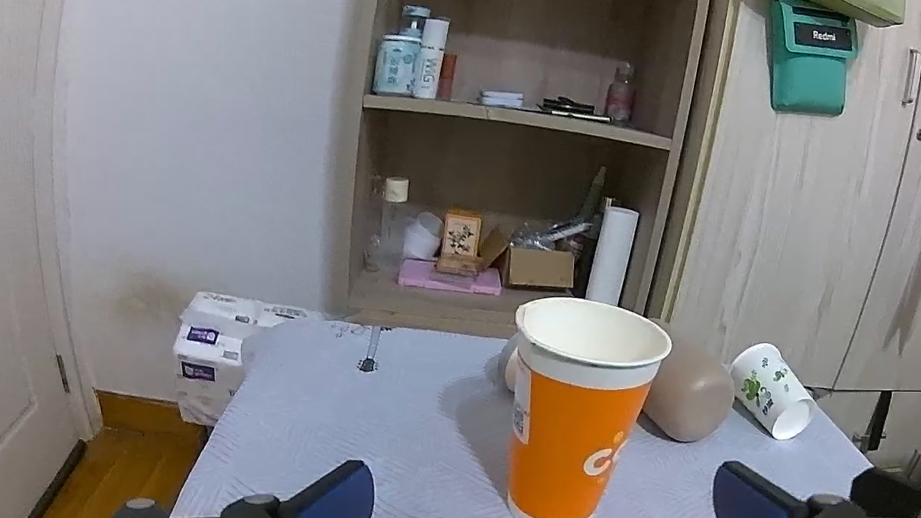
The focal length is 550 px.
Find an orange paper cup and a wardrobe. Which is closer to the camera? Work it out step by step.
Orange paper cup: pixel (577, 404), depth ≈ 29.2 cm
Wardrobe: pixel (801, 245), depth ≈ 81.9 cm
Compare the depths: 29.2 < 81.9
Closer: orange paper cup
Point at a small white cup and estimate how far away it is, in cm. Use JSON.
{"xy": [769, 387], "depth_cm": 49.9}
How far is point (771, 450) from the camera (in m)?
0.479
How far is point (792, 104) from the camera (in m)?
0.701
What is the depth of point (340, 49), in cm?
96.4
